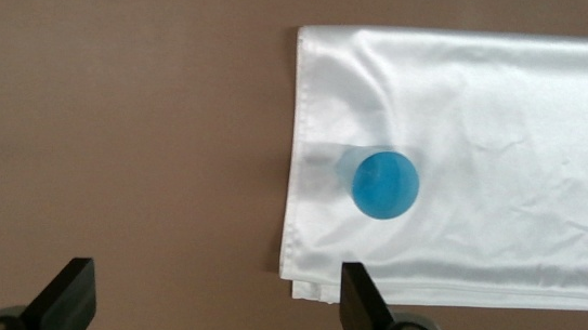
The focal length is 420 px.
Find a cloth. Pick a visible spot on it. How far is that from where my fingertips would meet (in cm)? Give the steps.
Where the fingertips would meet: pixel (218, 281), depth: about 16.4 cm
Cloth: pixel (485, 109), depth: about 52.4 cm
Ahead = object depth - fingertip depth = 52.4 - 16.4 = 36.0 cm
Right of the fingertips: about 31.3 cm
Down from the fingertips: about -7.8 cm
Straight-line distance = sqrt(ahead^2 + right^2 + down^2) = sqrt(36.0^2 + 31.3^2 + (-7.8)^2) = 48.3 cm
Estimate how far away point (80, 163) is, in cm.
51.9
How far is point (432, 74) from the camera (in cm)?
51.5
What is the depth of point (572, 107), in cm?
52.8
